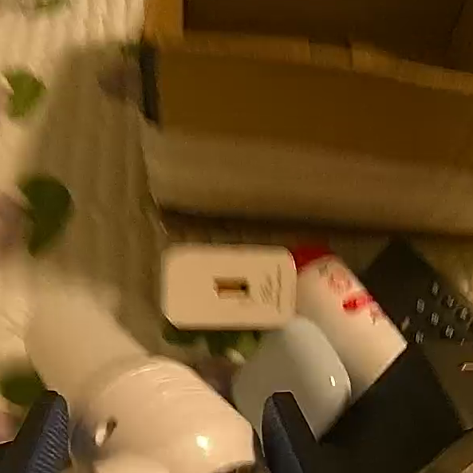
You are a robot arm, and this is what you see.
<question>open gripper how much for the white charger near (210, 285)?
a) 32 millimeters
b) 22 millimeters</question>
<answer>a</answer>
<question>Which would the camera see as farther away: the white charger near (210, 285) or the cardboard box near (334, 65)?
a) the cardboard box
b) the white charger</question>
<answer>b</answer>
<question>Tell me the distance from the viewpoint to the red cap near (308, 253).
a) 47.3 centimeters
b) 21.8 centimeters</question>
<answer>b</answer>
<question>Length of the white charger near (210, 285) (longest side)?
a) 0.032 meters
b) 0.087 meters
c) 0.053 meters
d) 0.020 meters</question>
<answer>c</answer>
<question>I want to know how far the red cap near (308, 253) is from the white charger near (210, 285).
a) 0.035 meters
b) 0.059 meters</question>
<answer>b</answer>
